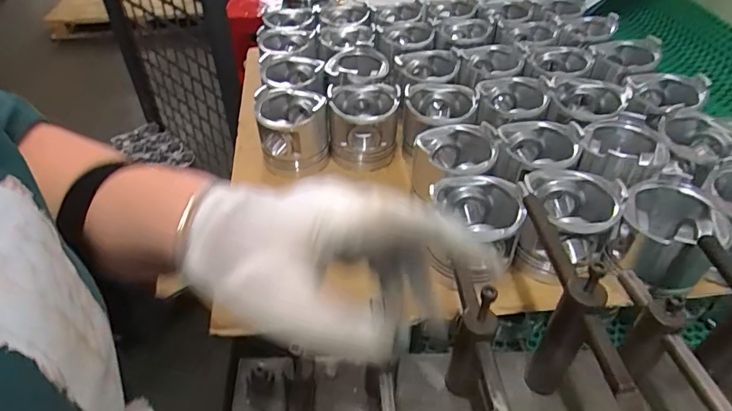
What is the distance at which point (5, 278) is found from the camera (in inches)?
5.64

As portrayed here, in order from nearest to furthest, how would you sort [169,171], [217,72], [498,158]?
[169,171] < [498,158] < [217,72]

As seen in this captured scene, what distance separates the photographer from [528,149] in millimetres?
544

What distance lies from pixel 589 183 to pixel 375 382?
0.931 feet

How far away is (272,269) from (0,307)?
10.3cm

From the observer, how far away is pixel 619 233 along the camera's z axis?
44.0 cm

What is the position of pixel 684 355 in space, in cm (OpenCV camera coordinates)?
(20.0, 9.4, 30.9)

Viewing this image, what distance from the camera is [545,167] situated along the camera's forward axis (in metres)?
0.480

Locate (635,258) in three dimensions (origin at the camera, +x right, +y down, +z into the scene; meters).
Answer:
(0.241, 0.047, 0.436)

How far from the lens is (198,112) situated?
1.470 meters

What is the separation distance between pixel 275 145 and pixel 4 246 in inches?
16.18

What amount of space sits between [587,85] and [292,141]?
0.378 meters

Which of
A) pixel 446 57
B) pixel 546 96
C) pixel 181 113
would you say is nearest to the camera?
pixel 546 96

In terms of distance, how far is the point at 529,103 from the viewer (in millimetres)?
590

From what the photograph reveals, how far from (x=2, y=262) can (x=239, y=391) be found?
244 millimetres

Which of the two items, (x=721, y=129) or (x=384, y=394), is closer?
(x=384, y=394)

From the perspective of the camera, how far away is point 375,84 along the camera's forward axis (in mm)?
589

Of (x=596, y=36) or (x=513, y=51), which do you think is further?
(x=596, y=36)

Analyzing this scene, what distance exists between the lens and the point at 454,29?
75.0 centimetres

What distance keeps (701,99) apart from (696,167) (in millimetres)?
133

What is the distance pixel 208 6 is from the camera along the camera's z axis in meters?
1.081

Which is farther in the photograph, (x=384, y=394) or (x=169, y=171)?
(x=384, y=394)

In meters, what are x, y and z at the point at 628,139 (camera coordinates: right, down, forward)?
(0.288, -0.073, 0.529)
